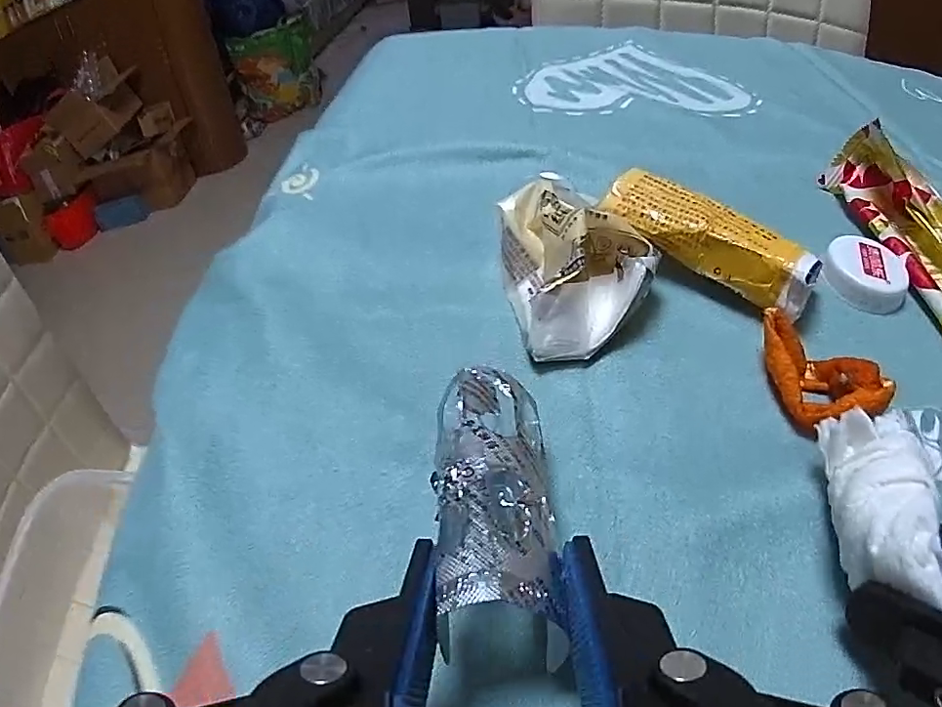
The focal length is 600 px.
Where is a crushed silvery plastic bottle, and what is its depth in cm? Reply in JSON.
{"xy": [493, 499], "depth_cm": 12.0}
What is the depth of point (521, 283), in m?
0.211
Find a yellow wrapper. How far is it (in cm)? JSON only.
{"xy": [688, 226], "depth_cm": 20.1}
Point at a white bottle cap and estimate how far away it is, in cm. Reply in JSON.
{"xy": [862, 270], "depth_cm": 20.7}
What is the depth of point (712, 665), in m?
0.077
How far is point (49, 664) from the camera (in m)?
0.383
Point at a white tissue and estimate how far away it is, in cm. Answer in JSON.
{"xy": [883, 504], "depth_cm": 12.0}
